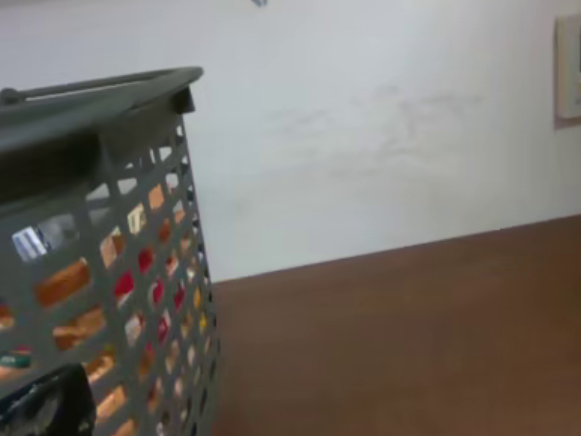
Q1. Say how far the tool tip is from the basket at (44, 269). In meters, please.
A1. Looks like 0.161 m.

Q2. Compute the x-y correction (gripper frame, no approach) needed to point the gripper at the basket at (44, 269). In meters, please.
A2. The gripper should go 0.125 m to the left and 0.032 m down.

